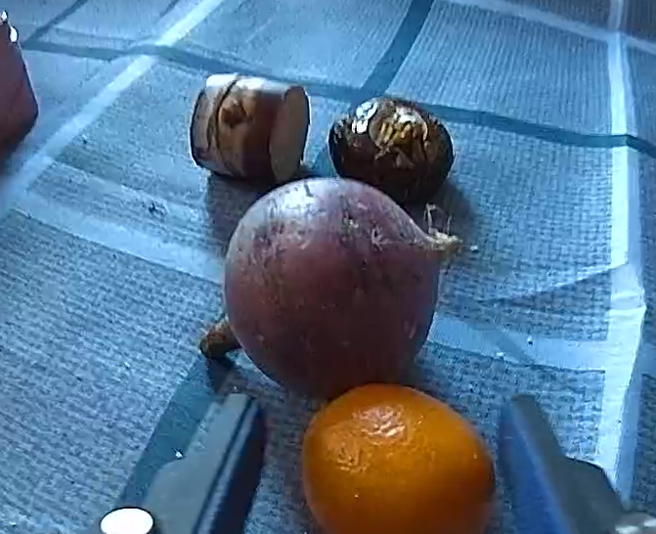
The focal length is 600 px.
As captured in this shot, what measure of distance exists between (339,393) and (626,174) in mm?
136

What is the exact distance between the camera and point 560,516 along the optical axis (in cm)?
7.6

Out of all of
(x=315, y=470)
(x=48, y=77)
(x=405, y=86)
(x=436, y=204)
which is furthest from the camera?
(x=48, y=77)

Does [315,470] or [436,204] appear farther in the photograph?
[436,204]

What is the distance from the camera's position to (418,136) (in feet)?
0.60

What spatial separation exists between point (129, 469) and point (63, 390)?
32mm

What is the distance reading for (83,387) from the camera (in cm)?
15.0

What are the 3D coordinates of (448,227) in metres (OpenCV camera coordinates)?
(0.038, -0.012, 0.186)

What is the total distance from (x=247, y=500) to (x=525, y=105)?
0.19 m

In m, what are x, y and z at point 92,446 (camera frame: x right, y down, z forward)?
(-0.060, 0.045, 0.138)

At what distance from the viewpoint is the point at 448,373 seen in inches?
5.86

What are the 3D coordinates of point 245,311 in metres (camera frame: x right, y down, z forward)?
(-0.017, 0.009, 0.123)

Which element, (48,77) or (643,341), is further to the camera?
(48,77)

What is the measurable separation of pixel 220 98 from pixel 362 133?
1.84 inches

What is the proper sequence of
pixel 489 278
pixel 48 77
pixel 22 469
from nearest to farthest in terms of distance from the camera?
pixel 22 469
pixel 489 278
pixel 48 77

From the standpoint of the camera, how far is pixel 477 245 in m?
0.18

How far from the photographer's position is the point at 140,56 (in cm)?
25.8

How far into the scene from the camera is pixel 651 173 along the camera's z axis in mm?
193

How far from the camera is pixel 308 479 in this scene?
0.358ft

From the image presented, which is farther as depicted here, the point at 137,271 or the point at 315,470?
the point at 137,271

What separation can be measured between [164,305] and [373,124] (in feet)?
0.28

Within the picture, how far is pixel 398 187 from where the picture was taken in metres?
0.19

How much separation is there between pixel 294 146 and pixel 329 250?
3.65 inches
